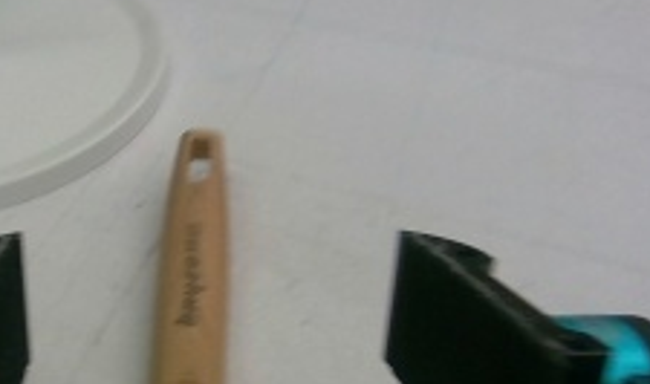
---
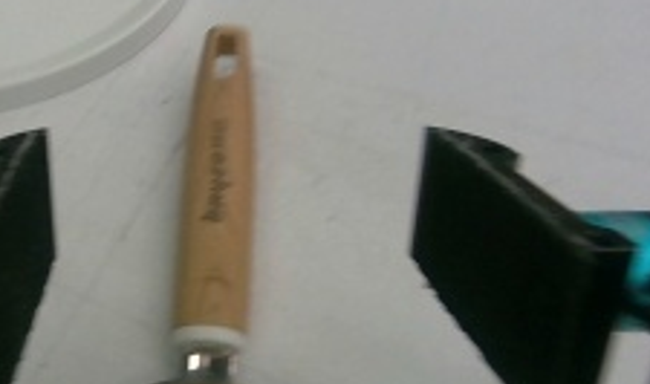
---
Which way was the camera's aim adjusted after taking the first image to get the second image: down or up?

down

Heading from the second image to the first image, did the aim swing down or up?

up

